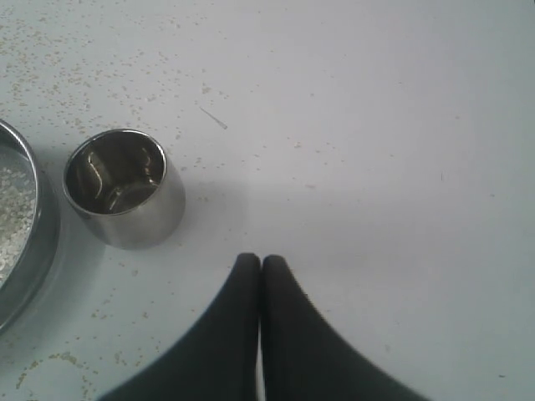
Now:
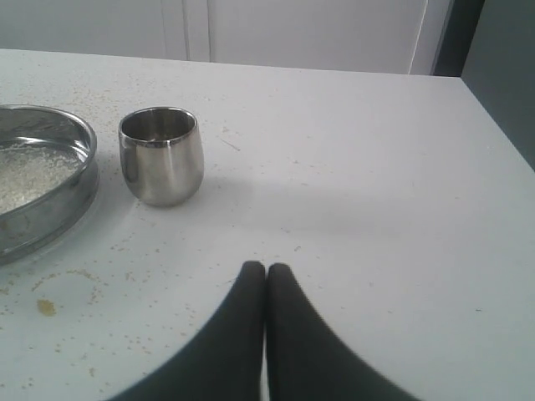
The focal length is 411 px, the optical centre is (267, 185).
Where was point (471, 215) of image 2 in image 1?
[510, 226]
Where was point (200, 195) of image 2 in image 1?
[185, 216]
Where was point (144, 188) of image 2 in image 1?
[115, 242]
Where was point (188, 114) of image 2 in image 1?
[152, 142]
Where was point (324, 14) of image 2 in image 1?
out of view
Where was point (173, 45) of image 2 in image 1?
out of view
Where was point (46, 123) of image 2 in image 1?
out of view
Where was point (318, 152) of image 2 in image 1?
[324, 124]
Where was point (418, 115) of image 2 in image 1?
[452, 38]
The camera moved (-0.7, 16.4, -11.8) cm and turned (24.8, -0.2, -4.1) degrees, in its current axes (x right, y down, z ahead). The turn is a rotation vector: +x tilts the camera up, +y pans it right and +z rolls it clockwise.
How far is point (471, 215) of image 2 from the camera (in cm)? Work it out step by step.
In image 1: (510, 226)
Lens distortion: small
Without the rotation = (510, 226) rotated by (-24.8, 0.2, 4.1) degrees = (541, 449)
Parallax in y = 449 - 215 = 234 px
Pixels from centre = 449 - 185 = 264 px
Depth = (focal length · move down - pixels from centre · move ahead) / parallax = (411 · 16.4 - 264 · (-11.8)) / 234 = (6740.4 - (-3115.2)) / 234 = 9855.6 / 234 = 42.1 cm
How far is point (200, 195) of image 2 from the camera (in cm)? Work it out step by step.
In image 1: (185, 216)
Lens distortion: small
Without the rotation = (185, 216) rotated by (-24.8, 0.2, 4.1) degrees = (166, 406)
Parallax in y = 406 - 195 = 211 px
Pixels from centre = 406 - 185 = 221 px
Depth = (focal length · move down - pixels from centre · move ahead) / parallax = (411 · 16.4 - 221 · (-11.8)) / 211 = (6740.4 - (-2607.8)) / 211 = 9348.2 / 211 = 44.3 cm
